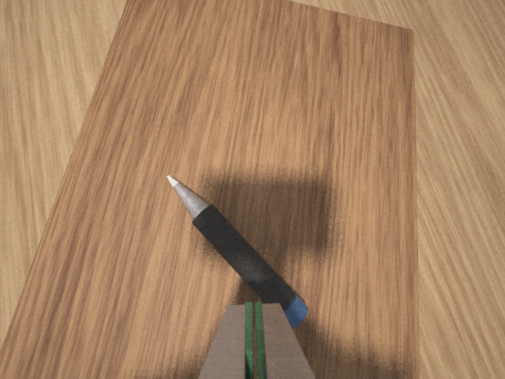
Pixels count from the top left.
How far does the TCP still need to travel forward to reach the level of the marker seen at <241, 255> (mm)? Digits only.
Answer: 38
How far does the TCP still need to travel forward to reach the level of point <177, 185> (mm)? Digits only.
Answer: 57
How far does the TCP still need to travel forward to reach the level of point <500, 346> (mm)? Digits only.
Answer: 40
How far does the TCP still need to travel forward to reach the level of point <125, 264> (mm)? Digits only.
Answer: 44
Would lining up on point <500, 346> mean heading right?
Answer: Yes
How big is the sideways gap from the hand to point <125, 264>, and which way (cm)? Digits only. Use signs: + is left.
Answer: 6.7
